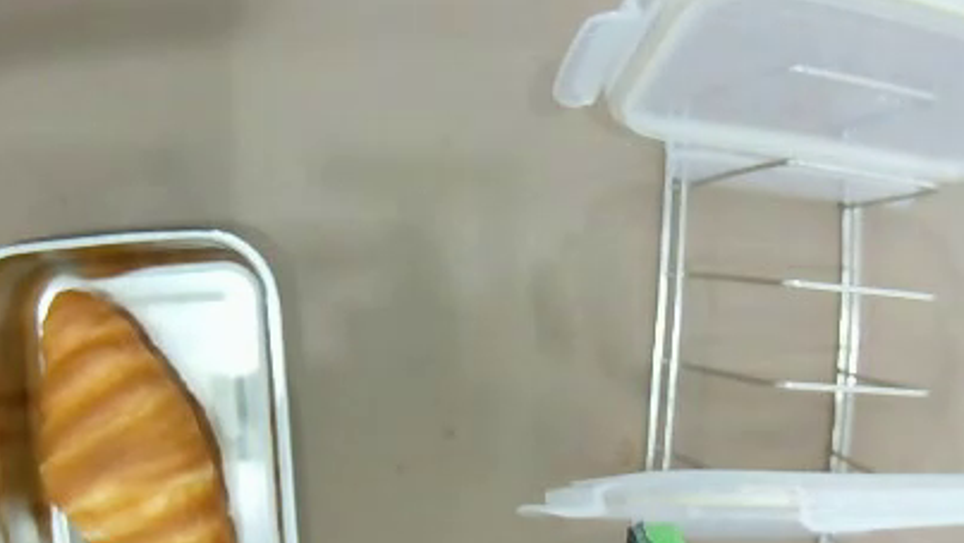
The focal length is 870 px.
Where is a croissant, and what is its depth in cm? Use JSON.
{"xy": [127, 446], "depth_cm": 32.7}
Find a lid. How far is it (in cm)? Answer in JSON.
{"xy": [824, 58], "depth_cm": 24.4}
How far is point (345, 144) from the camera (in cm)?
35.6
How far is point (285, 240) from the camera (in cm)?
36.1
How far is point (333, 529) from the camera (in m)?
0.373
